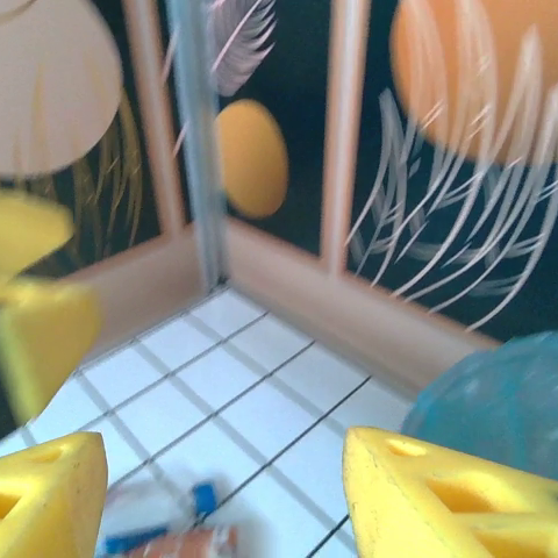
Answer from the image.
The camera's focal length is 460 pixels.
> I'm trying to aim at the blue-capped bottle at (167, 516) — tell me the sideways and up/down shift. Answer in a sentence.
The in-plane displacement between the gripper axis and the blue-capped bottle at (167, 516) amounts to 0.05 metres to the left and 0.35 metres down.
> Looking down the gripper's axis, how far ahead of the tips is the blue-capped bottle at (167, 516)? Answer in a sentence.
To be level with the blue-capped bottle at (167, 516), the gripper must still advance 0.25 metres.
